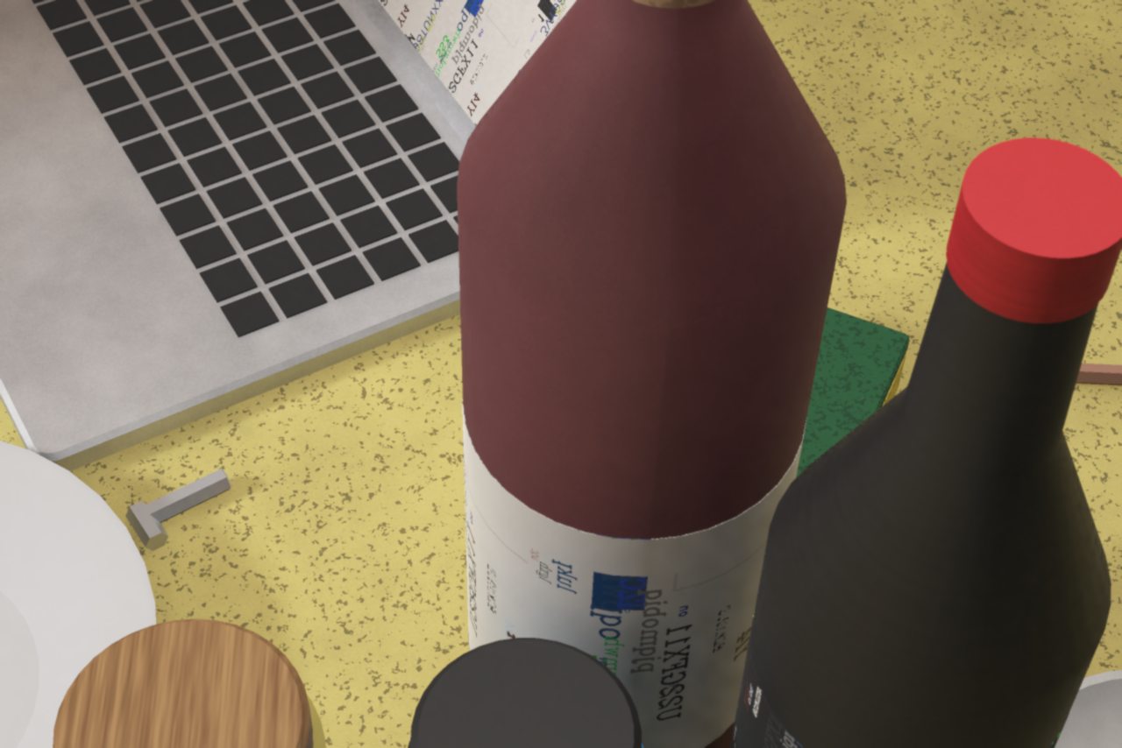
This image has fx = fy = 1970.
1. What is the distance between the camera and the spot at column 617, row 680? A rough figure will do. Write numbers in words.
Nineteen inches
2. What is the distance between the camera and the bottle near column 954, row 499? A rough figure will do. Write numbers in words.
Fifteen inches
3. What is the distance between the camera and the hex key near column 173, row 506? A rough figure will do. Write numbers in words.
Twenty-six inches
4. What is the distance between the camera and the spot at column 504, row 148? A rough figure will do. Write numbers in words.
Seventeen inches
